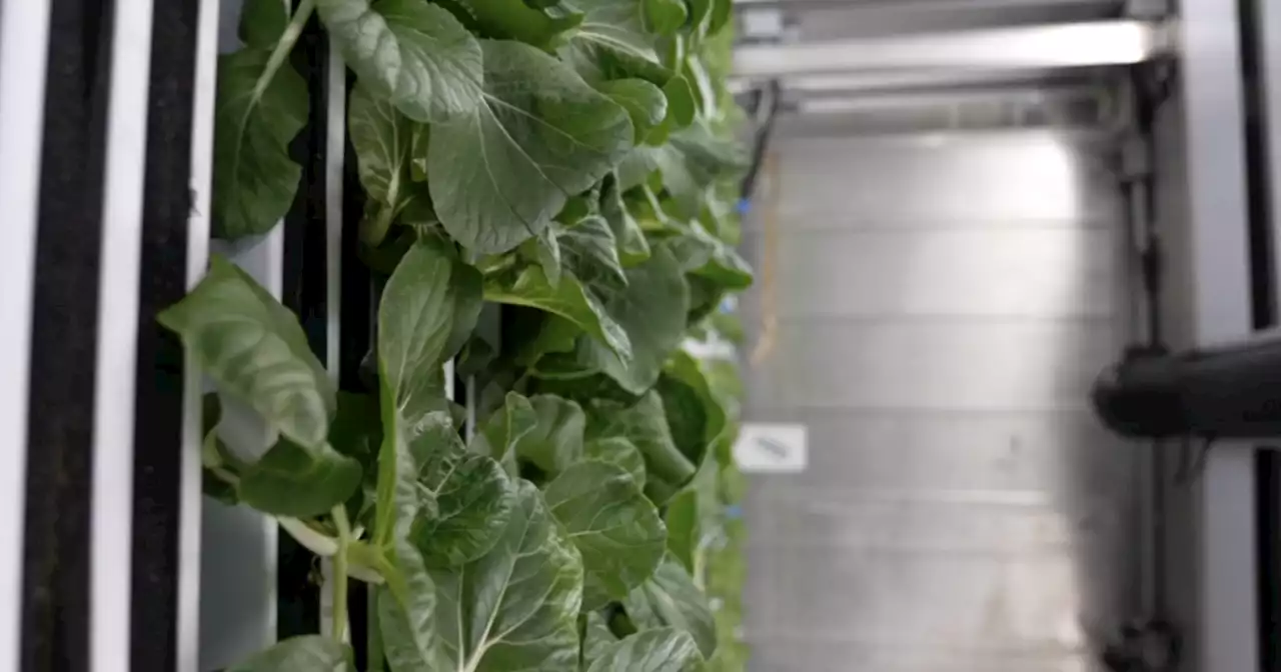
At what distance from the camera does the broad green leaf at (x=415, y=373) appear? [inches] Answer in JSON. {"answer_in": 29.7}
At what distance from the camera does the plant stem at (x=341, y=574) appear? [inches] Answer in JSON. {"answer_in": 29.2}
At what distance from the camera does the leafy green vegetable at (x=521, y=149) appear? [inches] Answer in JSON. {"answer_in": 30.0}
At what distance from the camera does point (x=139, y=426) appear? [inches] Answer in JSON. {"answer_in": 25.8}
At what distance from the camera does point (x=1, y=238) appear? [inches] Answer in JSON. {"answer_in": 23.9}
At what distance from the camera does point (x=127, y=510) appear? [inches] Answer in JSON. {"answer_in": 25.6}
